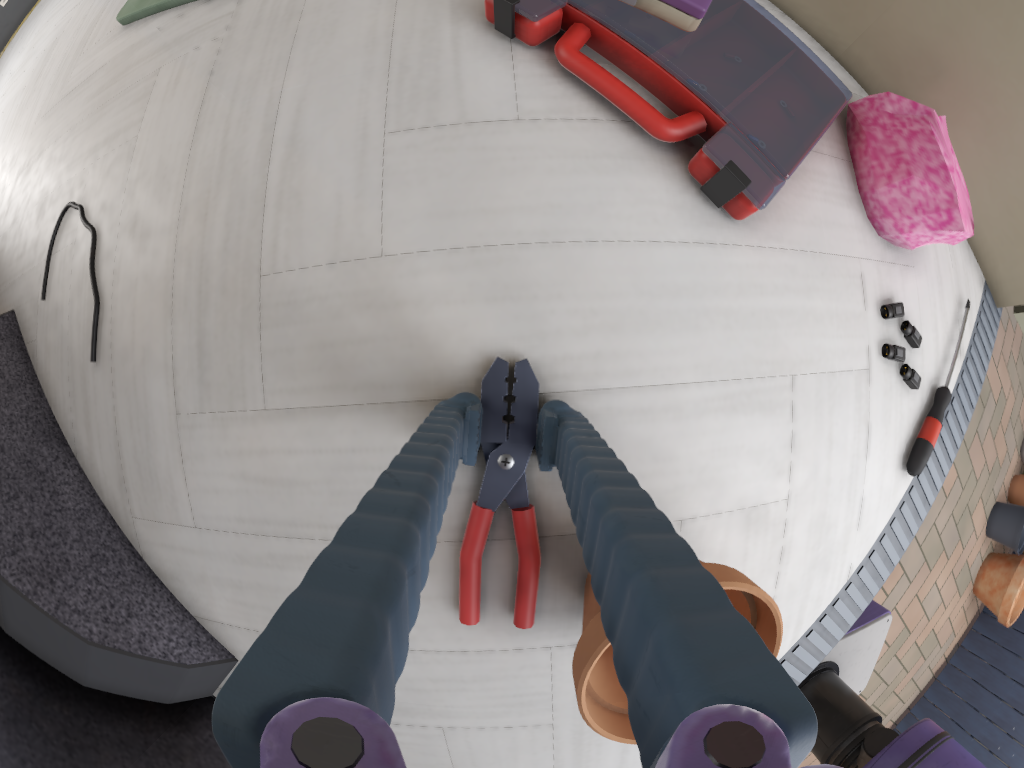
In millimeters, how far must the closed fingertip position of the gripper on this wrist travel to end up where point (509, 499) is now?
56

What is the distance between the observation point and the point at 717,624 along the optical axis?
68 millimetres

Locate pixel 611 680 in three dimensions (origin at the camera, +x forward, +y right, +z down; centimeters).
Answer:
(24.8, 7.5, 22.2)

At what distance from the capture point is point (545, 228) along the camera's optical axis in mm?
311

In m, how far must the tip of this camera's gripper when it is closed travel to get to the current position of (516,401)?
0.02

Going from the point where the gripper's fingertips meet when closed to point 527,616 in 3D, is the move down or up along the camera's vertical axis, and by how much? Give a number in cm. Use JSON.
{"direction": "down", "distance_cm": 15.9}

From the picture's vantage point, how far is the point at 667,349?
31.6 centimetres

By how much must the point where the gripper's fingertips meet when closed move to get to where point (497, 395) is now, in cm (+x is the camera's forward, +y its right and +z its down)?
(0.2, -0.9, -2.5)

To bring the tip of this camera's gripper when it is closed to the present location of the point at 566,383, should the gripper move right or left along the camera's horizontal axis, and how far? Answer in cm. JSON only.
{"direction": "right", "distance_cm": 4.4}

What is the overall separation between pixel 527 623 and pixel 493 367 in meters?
0.21

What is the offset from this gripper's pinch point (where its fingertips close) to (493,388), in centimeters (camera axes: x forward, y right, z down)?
(0.2, -1.2, -3.1)

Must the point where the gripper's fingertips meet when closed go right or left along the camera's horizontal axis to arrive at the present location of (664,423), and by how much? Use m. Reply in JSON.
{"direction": "right", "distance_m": 0.126}

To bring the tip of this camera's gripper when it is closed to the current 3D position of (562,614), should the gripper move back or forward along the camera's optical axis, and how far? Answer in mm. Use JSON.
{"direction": "forward", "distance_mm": 24}

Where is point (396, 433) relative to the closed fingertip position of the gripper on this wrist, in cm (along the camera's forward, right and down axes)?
(1.6, -9.0, 0.5)

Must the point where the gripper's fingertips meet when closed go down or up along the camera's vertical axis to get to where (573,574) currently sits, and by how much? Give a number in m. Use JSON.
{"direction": "down", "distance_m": 0.128}

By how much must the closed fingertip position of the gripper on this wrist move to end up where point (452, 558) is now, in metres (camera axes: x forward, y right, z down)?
(0.021, -0.048, 0.112)

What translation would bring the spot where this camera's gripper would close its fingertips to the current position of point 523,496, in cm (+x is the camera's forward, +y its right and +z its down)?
(1.0, 1.1, 5.3)

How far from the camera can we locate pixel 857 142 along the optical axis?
11.46 inches
